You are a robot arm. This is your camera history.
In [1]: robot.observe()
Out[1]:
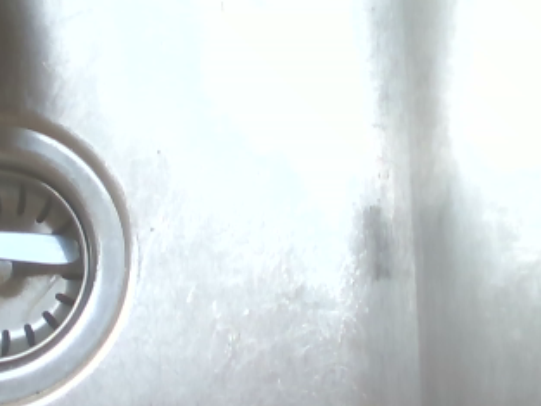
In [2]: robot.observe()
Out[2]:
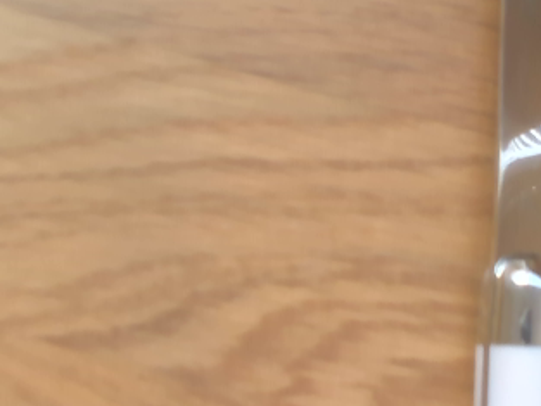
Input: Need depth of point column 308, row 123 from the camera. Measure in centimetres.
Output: 16.6 cm
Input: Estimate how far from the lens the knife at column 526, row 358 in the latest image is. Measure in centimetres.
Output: 15.4 cm
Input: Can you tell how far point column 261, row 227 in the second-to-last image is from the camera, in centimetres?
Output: 38.5 cm
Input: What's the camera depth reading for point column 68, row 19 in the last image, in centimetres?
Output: 16.5 cm
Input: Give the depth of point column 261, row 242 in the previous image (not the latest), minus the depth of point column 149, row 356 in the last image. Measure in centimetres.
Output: 22.2 cm
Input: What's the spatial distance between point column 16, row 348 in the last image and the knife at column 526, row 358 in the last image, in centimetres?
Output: 7.7 cm
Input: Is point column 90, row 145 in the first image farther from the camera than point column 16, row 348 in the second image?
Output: yes
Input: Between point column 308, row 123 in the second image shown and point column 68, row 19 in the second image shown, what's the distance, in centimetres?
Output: 4.1 cm
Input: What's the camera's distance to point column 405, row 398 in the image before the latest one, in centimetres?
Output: 37.4 cm
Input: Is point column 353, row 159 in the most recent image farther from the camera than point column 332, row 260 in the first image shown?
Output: no
